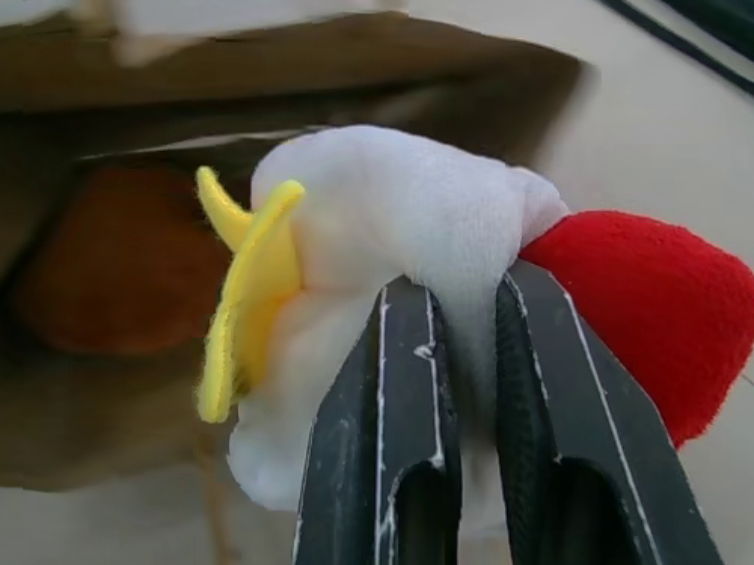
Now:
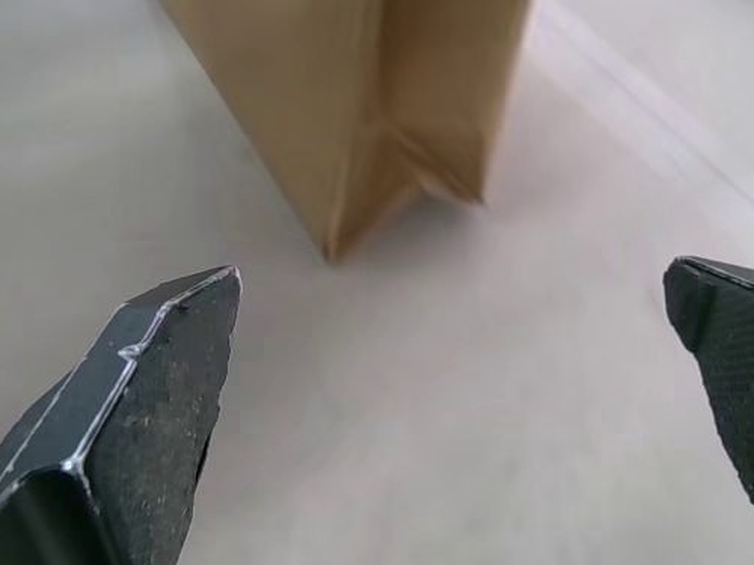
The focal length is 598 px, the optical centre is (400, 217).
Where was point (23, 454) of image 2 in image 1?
on the gripper
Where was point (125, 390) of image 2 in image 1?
on the gripper
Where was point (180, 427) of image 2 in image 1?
on the gripper
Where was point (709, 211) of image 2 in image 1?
out of view
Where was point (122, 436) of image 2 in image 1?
on the gripper
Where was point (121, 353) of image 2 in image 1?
on the gripper
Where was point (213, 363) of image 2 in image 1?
on the gripper
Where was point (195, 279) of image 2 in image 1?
on the gripper
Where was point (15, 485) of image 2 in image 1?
on the gripper
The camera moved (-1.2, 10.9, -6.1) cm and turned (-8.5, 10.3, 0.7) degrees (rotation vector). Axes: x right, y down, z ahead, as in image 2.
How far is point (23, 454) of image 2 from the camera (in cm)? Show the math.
In image 1: it moves with the camera, so can't triangulate
Depth ≈ 5.8 cm
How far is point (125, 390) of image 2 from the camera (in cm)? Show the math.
In image 1: it moves with the camera, so can't triangulate
Depth ≈ 6.4 cm
